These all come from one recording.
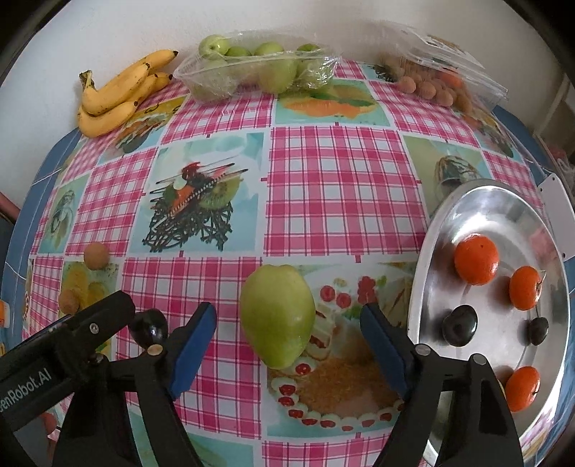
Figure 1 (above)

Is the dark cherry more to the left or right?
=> Left.
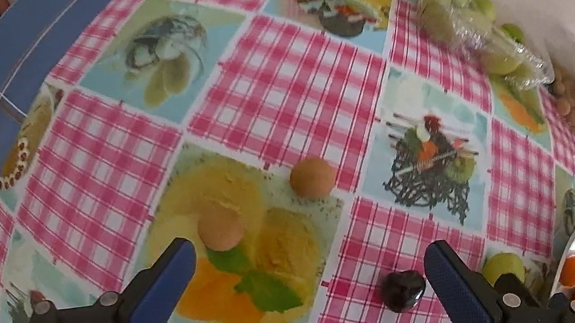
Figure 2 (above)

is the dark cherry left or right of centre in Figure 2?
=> Right.
